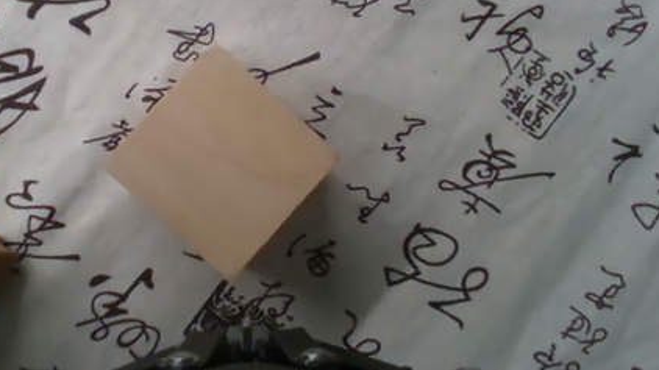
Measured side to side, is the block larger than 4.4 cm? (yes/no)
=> yes
